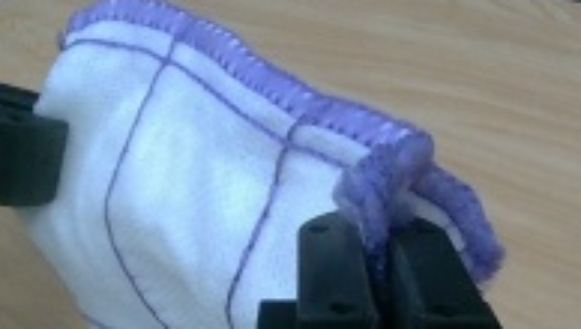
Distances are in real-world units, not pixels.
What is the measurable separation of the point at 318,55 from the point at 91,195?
262 millimetres

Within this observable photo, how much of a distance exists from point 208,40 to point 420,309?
8.9 centimetres

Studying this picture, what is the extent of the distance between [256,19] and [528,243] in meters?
0.262

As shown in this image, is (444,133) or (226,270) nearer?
(226,270)

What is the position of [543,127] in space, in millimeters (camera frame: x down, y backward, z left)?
(-18, -315, -122)

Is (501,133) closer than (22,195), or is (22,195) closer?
(22,195)

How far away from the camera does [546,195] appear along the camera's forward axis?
276 mm

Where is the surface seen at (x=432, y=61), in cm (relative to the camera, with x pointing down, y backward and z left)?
(-5.8, -37.6, -8.1)

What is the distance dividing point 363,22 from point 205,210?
313 millimetres

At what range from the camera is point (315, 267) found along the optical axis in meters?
0.086

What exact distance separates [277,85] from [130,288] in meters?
0.068

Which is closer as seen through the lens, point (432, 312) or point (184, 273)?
point (432, 312)

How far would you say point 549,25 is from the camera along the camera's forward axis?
15.34 inches

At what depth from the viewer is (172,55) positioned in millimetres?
148

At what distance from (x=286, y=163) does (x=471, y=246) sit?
0.126ft

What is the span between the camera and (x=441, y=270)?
0.084 m

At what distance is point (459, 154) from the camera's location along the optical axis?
1.010ft

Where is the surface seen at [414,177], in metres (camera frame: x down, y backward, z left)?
(0.002, -0.111, -0.021)

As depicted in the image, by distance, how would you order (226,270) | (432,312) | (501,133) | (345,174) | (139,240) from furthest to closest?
(501,133) > (139,240) > (226,270) > (345,174) > (432,312)

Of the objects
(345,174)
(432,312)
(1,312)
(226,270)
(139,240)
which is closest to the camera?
(432,312)

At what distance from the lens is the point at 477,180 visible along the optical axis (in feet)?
0.955

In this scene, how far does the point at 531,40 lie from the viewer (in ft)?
1.242

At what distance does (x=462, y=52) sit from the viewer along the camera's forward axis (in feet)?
1.242
